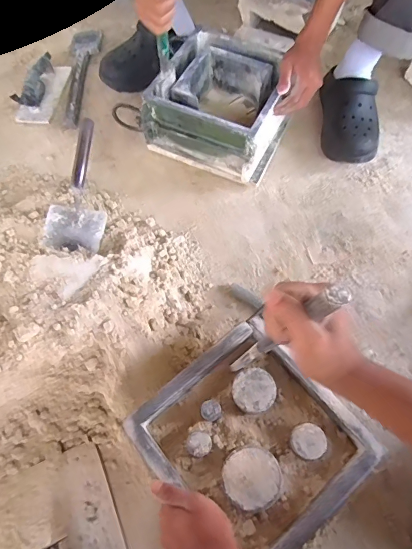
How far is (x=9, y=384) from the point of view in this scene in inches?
22.59

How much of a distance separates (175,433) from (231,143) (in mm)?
486

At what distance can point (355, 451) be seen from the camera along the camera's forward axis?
1.696 ft

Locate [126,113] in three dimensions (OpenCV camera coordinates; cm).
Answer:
(-17.1, -34.3, 84.3)

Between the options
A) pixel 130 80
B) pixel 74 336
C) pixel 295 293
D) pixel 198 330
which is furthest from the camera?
pixel 130 80

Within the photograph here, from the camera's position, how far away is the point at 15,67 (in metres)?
0.978

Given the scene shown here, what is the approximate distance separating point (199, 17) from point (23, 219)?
0.719 metres

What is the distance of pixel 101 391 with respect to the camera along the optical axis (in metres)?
0.602

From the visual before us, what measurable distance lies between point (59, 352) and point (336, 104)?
703 millimetres

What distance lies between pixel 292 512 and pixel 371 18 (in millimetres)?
776

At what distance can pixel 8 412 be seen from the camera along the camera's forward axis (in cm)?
58.7

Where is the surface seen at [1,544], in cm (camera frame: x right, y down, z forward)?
(-28.1, 37.1, 54.1)

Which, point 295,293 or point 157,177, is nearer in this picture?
point 295,293

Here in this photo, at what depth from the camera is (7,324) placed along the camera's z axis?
605 millimetres

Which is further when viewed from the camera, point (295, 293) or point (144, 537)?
point (144, 537)

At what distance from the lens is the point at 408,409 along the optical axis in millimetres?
333

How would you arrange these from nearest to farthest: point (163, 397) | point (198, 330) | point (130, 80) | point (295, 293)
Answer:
point (295, 293) < point (163, 397) < point (198, 330) < point (130, 80)

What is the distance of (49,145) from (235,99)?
0.411m

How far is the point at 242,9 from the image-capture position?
95.2 cm

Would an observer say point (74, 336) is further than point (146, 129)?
No

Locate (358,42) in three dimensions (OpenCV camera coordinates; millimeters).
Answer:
(279, -425, 725)

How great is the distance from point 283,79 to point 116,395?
602 millimetres

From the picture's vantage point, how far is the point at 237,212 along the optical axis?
0.776 metres
